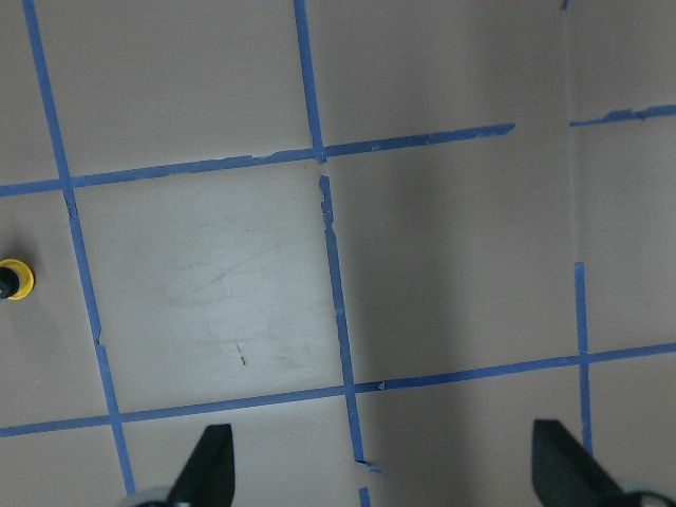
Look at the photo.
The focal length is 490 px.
Operator: What's the camera depth reading for point (357,188)? In mm, please. Leave out the unit.
Robot: 432
Operator: How far into the scene is point (97,189), counting from the camera? In mm, please. Leave out the unit.
Robot: 422
Operator: Along the viewing direction, how far away is point (114,374)? In mm, please. Leave out the unit.
Robot: 460
Operator: Find the distance between point (24,387) and the camera. In mm, please. Leave out the unit.
Robot: 459
Operator: Is point (13,294) less than 300 mm out from the lens?
Robot: No.
Operator: depth from camera for point (57,450)
In mm, please. Leave out the unit.
Robot: 475
Operator: Tell me the distance from the viewpoint to point (144,452). In mm, please. Leave out the unit.
Robot: 479
